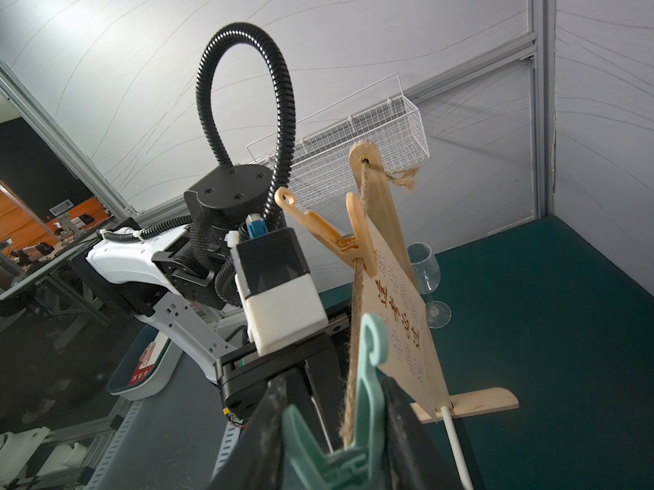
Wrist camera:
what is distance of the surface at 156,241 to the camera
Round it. 35cm
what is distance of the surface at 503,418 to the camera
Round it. 45cm
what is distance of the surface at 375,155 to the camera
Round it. 24cm
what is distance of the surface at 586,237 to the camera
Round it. 59cm
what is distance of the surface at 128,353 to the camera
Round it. 87cm
